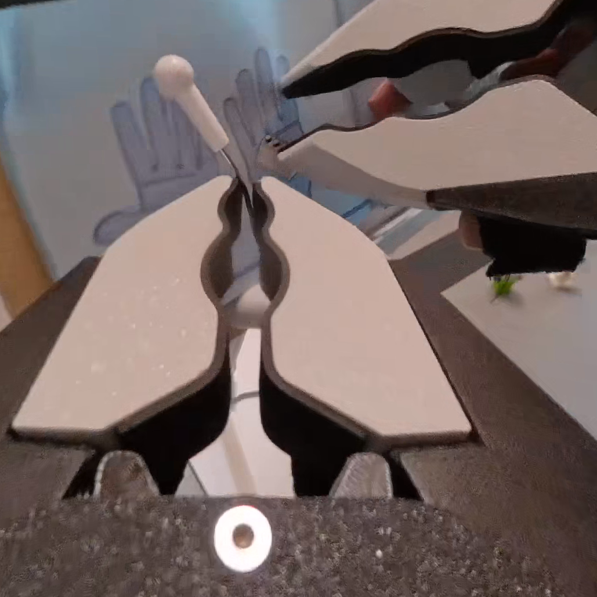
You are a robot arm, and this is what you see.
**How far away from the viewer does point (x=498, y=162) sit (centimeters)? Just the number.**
12.2

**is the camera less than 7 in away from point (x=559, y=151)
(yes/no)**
yes

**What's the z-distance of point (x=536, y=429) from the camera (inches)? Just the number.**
2.9

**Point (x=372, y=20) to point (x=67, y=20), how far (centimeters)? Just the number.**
9.1

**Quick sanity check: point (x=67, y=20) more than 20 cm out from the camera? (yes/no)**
no

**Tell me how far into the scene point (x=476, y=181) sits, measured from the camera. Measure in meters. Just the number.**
0.124

